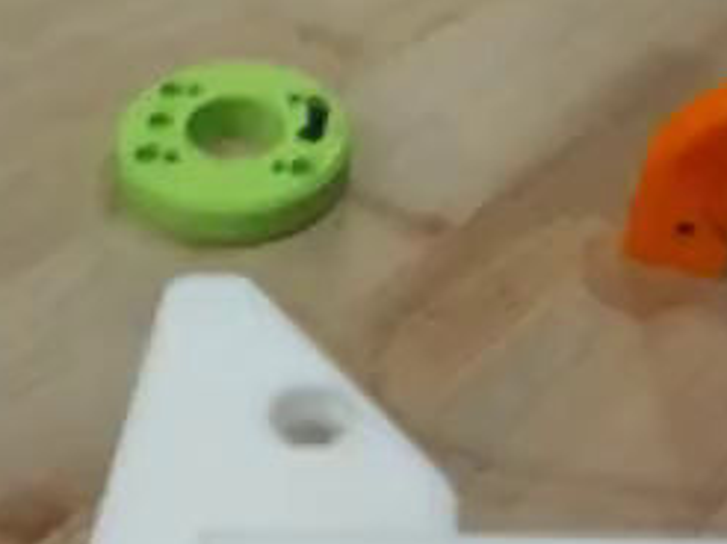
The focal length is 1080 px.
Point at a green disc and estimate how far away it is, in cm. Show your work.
Location: (231, 134)
Edge pixels: (116, 153), (350, 153)
Size in pixels = 350 - 116 = 234 px
Real size ≈ 8.6 cm
Depth = focal length · real size / size in pixels = 1080 · 8.6 / 234 = 39.7 cm
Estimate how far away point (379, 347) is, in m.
0.364
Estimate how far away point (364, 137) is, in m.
0.446
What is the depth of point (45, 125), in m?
0.432
